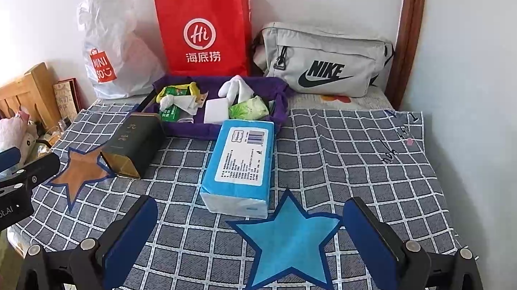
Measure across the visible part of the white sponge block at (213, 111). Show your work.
Physical size ≈ 5.1 cm
Endpoints: (204, 111), (228, 111)
Size in the image = 228 - 204 = 24 px
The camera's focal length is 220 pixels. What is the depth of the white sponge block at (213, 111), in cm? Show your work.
Depth = focal length × physical size / size in the image = 220 × 5.1 / 24 = 46.8 cm
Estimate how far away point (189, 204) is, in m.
0.325
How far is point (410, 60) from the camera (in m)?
0.546
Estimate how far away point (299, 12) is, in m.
0.566
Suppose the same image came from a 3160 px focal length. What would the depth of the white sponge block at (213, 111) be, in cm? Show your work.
Depth = focal length × physical size / size in the image = 3160 × 5.1 / 24 = 671.5 cm
